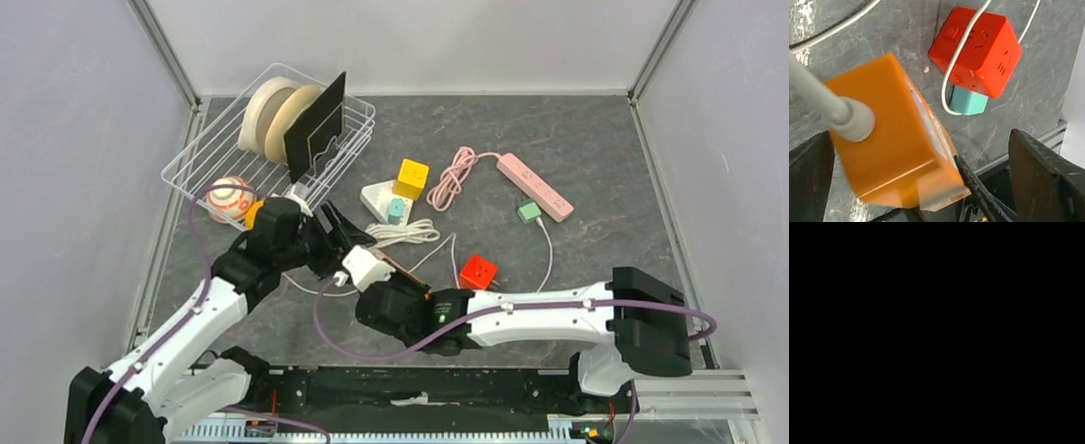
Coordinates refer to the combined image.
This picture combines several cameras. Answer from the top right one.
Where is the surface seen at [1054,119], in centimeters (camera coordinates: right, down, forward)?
(22.8, 1.7, 76.1)

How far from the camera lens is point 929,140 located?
0.132 m

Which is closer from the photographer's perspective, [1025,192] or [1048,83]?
[1025,192]

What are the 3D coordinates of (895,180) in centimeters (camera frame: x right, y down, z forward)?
(-1.4, 2.3, 13.1)

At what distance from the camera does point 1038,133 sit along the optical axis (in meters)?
0.705

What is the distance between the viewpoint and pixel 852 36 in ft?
0.935

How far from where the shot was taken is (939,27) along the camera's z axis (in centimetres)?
36.7

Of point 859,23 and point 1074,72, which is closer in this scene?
point 859,23

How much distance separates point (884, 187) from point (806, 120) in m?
0.166

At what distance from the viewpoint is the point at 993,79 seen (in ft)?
1.180

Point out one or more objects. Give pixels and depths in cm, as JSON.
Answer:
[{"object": "white plug", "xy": [854, 118], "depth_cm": 12.3}, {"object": "orange block", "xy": [888, 140], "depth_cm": 13.2}]

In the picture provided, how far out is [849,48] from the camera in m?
0.287

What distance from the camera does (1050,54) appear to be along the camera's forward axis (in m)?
0.625

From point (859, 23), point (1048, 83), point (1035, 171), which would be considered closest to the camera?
point (1035, 171)

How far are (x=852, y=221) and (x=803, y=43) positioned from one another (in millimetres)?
181

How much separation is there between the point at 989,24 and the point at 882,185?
0.820 ft

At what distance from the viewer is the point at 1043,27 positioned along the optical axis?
565 mm

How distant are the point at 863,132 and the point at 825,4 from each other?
159mm
